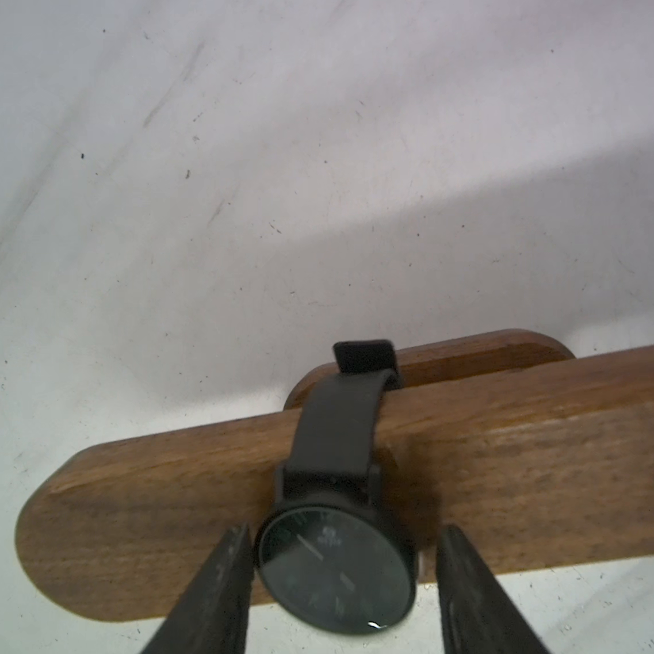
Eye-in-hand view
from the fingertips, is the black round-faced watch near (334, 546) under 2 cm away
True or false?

true

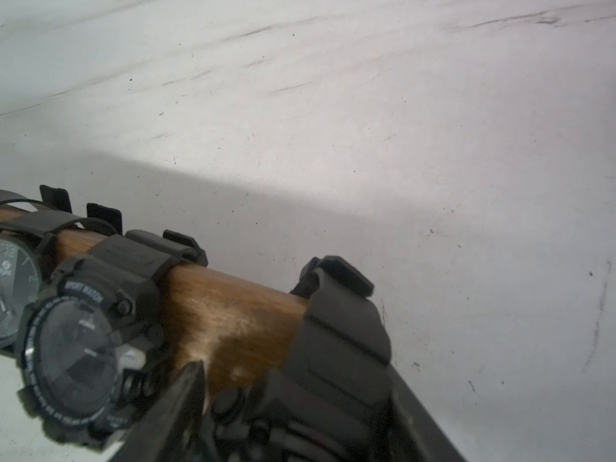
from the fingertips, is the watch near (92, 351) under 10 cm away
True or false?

true

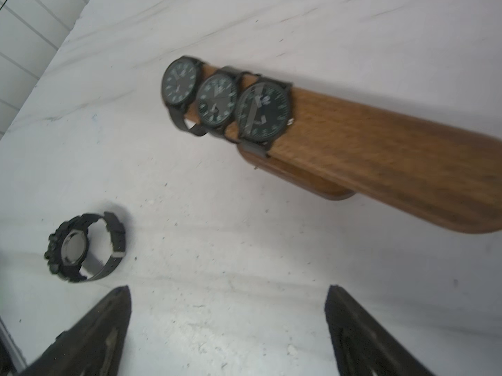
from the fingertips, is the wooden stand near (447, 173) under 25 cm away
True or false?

true

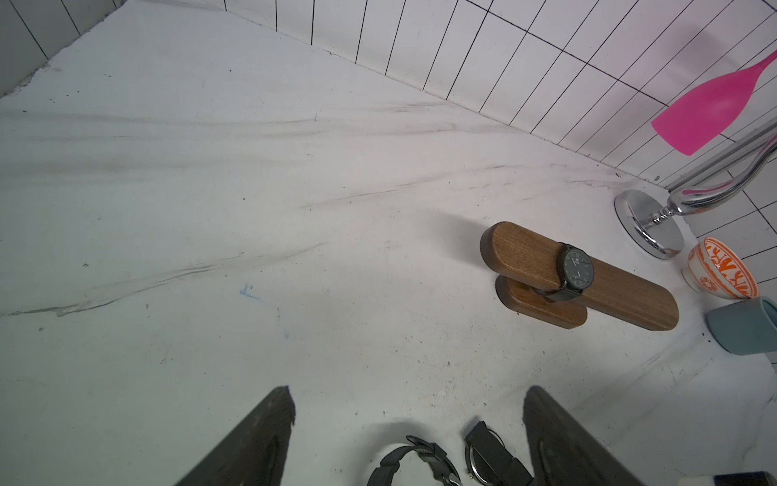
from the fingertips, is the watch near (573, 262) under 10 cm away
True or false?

false

